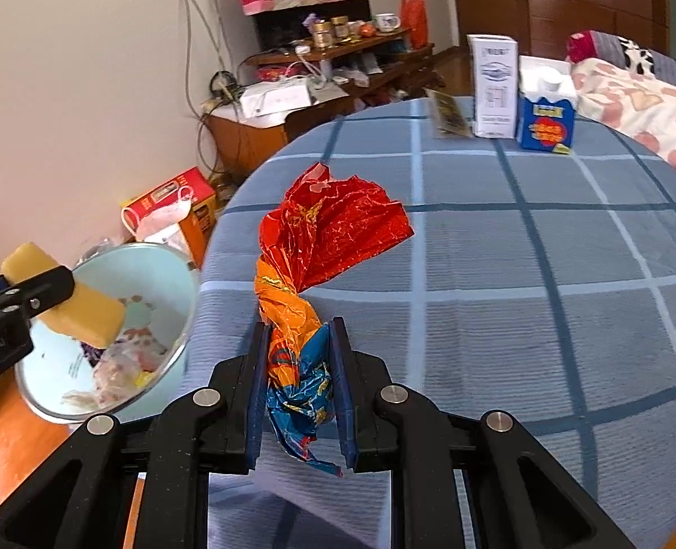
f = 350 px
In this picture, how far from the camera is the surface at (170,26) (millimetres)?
Roughly 1039 mm
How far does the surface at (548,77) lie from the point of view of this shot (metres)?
Roughly 0.303 m
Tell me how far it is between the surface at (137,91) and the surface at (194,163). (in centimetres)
Roughly 43.3 cm
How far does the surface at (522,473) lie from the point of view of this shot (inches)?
Roughly 2.3 in
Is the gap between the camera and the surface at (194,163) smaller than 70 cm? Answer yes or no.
No
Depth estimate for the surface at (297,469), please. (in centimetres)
Roughly 16.0 cm
